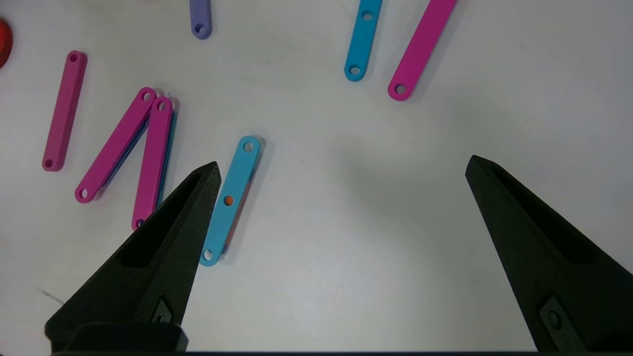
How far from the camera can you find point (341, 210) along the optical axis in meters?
0.274

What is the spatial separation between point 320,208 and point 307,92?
0.106 meters

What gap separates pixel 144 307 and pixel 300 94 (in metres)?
0.246

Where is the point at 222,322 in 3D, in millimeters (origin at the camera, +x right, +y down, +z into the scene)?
(-84, 123, 281)

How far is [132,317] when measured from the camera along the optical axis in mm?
67

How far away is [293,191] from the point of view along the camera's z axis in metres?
0.283

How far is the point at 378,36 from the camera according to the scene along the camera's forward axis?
28.4cm

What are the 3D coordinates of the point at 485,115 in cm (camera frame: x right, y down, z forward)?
(13.6, -5.4, 26.1)

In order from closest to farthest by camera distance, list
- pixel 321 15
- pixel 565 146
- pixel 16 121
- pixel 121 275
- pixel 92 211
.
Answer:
1. pixel 121 275
2. pixel 565 146
3. pixel 321 15
4. pixel 92 211
5. pixel 16 121

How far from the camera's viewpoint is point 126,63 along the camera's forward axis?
1.079ft

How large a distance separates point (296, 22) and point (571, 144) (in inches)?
9.95

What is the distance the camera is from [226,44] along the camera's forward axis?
310 millimetres

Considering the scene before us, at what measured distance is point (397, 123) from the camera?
27.3 cm

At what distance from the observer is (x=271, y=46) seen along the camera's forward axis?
0.989ft

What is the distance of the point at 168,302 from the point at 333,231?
0.198 meters

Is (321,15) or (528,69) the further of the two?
(321,15)

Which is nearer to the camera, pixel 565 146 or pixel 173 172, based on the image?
pixel 565 146

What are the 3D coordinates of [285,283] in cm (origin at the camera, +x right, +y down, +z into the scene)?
(-2.9, 8.7, 27.5)

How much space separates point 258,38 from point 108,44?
0.167m

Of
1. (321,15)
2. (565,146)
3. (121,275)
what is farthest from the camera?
(321,15)

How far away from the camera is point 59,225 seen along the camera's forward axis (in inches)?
12.71

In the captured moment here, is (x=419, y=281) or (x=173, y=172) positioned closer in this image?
(x=419, y=281)

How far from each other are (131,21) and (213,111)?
0.143m
